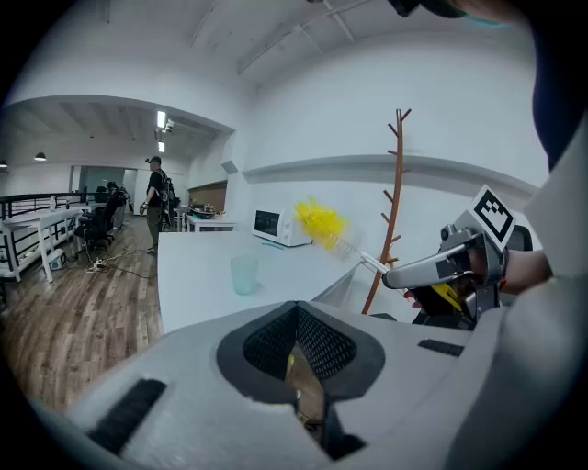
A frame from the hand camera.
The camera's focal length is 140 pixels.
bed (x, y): not in this picture
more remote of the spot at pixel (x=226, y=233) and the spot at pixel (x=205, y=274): the spot at pixel (x=226, y=233)
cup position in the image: (x=245, y=274)
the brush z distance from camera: 0.204 metres
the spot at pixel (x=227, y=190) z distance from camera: 2.173 metres
